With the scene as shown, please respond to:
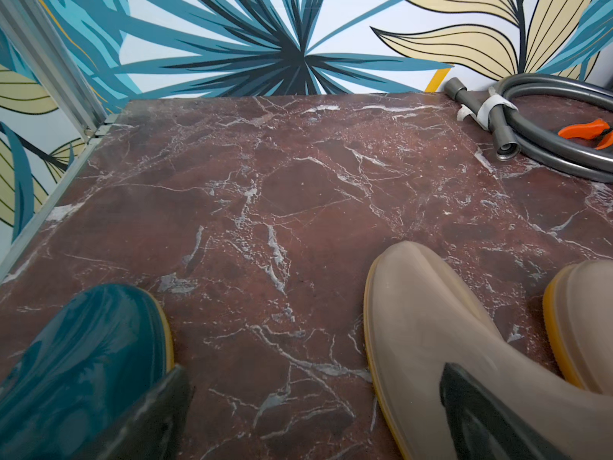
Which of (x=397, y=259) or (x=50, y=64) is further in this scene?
(x=50, y=64)

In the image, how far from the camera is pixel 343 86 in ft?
1.268

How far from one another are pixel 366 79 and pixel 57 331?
16.55 inches

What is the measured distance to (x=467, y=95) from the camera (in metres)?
0.360

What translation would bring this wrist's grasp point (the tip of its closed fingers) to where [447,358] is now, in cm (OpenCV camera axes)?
(6.8, 1.1, 3.3)

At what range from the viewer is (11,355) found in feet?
0.605

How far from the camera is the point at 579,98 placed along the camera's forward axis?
377mm

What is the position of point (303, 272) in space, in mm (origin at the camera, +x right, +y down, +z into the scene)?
(-2, 34, 218)

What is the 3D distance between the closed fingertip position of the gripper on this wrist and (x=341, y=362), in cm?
9.2

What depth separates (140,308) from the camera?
0.168 meters

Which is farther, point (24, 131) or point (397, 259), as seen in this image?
point (24, 131)

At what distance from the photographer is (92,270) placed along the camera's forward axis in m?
0.223

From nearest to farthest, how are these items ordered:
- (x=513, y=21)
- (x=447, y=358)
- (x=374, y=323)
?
(x=447, y=358) < (x=374, y=323) < (x=513, y=21)

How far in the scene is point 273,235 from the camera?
0.241m

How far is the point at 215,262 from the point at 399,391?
16.5 centimetres

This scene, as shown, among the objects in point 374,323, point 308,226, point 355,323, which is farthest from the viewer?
point 308,226

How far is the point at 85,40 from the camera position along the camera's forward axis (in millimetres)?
334

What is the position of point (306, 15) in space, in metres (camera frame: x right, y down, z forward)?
(0.000, -0.254, 0.325)

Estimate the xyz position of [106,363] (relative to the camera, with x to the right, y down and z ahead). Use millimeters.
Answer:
(-107, 67, 141)

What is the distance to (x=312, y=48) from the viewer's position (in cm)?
35.0

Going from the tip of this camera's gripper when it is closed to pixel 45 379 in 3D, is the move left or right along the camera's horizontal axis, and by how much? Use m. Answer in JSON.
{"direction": "left", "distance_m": 0.131}

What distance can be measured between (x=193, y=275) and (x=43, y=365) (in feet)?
0.315

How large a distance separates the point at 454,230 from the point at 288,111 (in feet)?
0.855

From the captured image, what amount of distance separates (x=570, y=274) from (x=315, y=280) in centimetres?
18.7

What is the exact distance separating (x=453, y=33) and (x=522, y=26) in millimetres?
98

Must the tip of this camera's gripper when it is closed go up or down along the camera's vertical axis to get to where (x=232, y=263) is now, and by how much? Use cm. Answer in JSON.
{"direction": "up", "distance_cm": 2.3}

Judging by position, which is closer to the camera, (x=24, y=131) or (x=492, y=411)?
(x=492, y=411)
